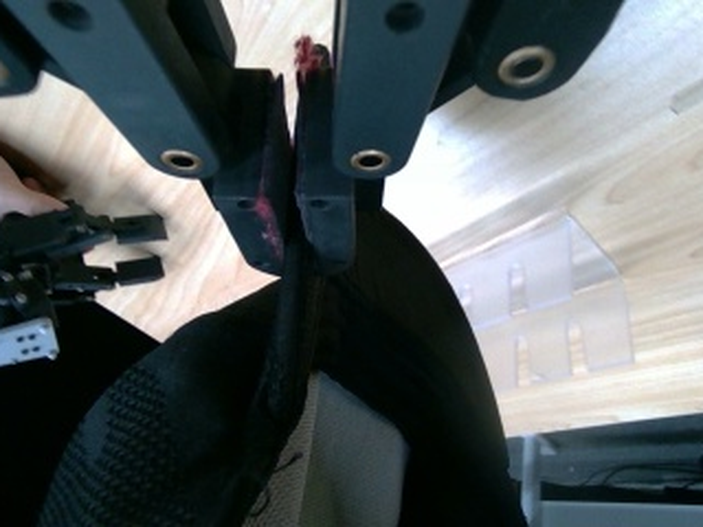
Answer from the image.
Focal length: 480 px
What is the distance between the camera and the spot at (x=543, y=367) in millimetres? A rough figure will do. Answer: ~311 mm.
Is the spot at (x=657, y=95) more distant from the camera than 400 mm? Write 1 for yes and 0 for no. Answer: 0
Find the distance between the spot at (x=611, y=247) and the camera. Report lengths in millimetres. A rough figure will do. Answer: ~297 mm.
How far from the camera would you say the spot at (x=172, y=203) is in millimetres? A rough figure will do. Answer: ~388 mm.
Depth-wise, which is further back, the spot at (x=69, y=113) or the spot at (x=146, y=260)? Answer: The spot at (x=146, y=260).
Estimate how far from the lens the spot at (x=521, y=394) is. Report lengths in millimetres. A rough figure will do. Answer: ~449 mm.
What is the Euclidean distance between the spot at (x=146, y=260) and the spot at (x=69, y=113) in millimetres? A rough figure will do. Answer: ~142 mm.
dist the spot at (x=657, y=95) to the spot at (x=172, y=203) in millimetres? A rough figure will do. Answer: ~336 mm.
